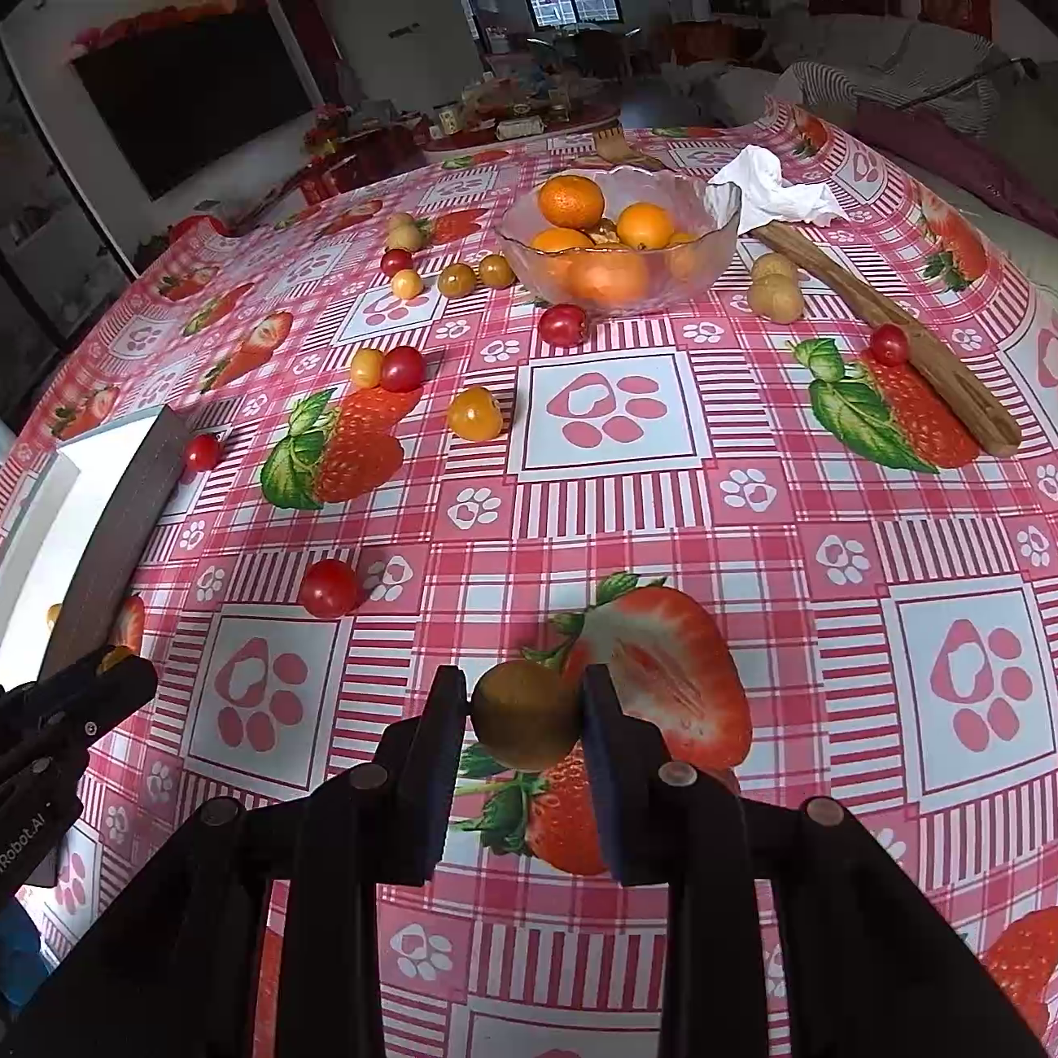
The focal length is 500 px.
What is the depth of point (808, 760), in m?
0.111
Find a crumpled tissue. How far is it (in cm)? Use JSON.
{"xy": [772, 192], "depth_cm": 22.0}
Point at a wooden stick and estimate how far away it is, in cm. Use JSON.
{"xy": [890, 326], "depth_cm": 15.9}
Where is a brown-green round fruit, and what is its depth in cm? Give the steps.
Pixel: (524, 714)
Edges: (525, 659), (525, 771)
Apparent span = 771 − 659 = 112 px
Actual span ≈ 2.6 cm
Depth = focal length × actual span / apparent span = 500 × 2.6 / 112 = 11.6 cm
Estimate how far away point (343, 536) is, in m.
0.189
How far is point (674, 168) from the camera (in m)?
0.330
